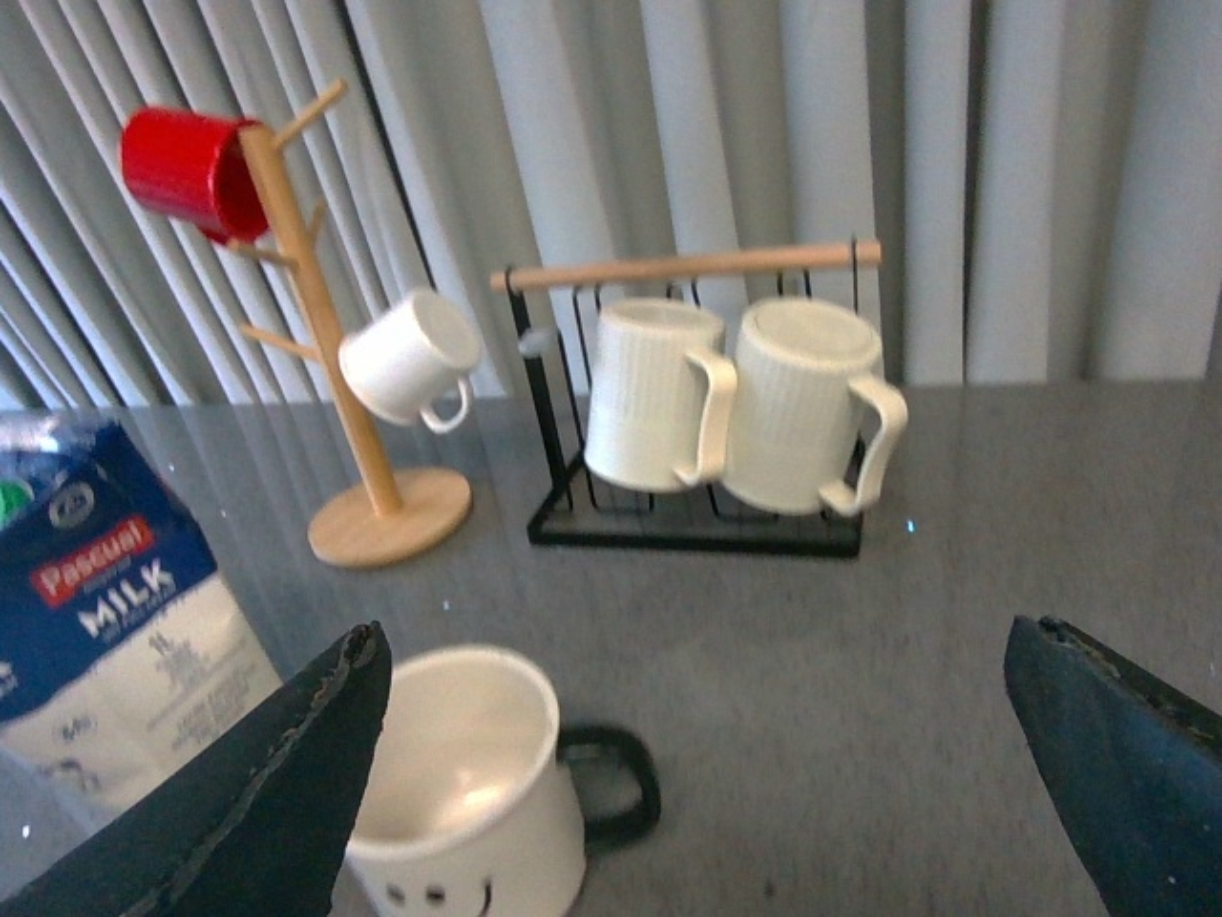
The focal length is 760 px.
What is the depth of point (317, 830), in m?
0.083
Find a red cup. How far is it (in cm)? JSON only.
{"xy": [191, 170], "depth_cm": 46.2}
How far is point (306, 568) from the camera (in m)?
0.572
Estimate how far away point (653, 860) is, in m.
0.316
